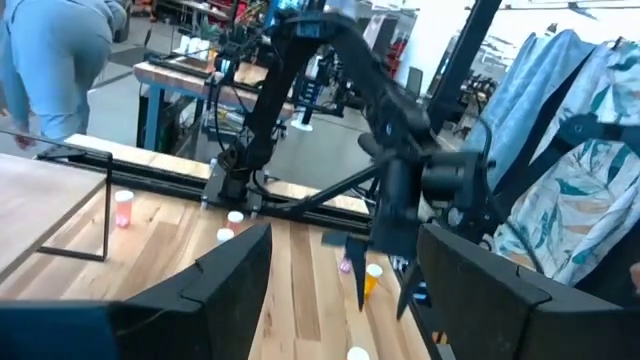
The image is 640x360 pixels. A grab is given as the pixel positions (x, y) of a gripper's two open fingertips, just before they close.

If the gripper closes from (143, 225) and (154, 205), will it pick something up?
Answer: No

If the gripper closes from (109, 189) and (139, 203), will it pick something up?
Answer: No

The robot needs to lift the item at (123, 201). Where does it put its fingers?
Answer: [[108, 210], [139, 209]]

